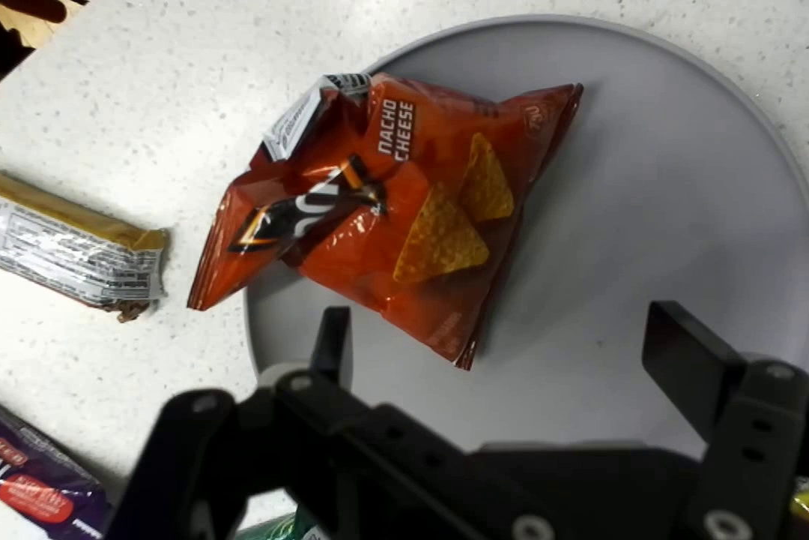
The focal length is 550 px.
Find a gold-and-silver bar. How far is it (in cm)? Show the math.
Position in the image: (47, 232)
Endpoints: (24, 277), (54, 195)
Span in the image = sqrt((54 - 24)^2 + (277 - 195)^2) = 87 px
Real span ≈ 4.3 cm
Distance = focal length * real span / span in the image = 550 * 4.3 / 87 = 27.2 cm
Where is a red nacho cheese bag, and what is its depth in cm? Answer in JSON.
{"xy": [384, 218], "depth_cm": 20.7}
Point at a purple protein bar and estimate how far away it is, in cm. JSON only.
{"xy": [2, 453], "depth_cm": 29.1}
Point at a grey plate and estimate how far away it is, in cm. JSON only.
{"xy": [661, 224], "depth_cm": 25.4}
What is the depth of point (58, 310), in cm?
29.5
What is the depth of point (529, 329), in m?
0.27
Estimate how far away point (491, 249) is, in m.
0.23
